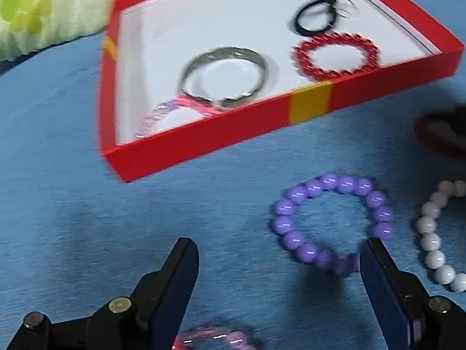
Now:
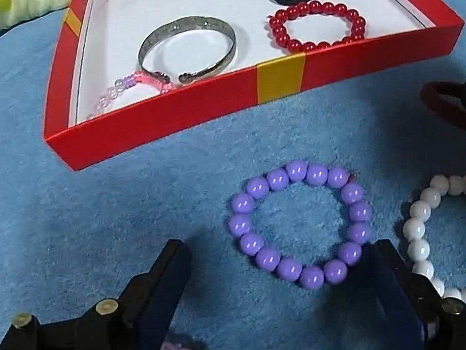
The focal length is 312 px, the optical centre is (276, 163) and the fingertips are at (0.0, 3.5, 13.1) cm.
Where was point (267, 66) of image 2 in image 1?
[298, 94]
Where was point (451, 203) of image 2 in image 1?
[457, 203]
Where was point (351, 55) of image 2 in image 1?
[368, 81]
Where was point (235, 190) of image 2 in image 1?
[277, 197]
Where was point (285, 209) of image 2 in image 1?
[320, 212]
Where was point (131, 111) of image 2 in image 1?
[180, 131]
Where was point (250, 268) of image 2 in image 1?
[291, 261]
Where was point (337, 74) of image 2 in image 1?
[358, 98]
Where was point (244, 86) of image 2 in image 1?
[278, 110]
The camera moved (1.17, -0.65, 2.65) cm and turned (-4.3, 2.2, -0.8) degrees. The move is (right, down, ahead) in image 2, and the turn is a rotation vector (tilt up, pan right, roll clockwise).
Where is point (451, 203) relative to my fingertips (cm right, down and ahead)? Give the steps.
Same point in image 1: (457, 203)
Lens distortion: too large to triangulate
Estimated depth ~ 13.3 cm
Right of the camera ~ 8.4 cm
Down from the camera ~ 1.9 cm
From the fingertips = (right, down, depth) - fingertips = (8.4, 1.9, 13.3) - (0.0, 3.5, 13.1) = (8.4, -1.6, 0.2) cm
Between the fingers? no
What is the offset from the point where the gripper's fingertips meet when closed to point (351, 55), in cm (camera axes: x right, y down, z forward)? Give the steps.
Same point in image 1: (368, 81)
Lens distortion: small
Without the rotation = (368, 81) rotated by (4.3, -2.2, 0.8) degrees = (358, 58)
Parallax in x = 358 - 351 = 7 px, too small to triangulate
Estimated depth ~ 15.9 cm
Right of the camera ~ 4.1 cm
Down from the camera ~ -5.9 cm
From the fingertips = (right, down, depth) - fingertips = (4.1, -5.9, 15.9) - (0.0, 3.5, 13.1) = (4.1, -9.4, 2.8) cm
Between the fingers? no
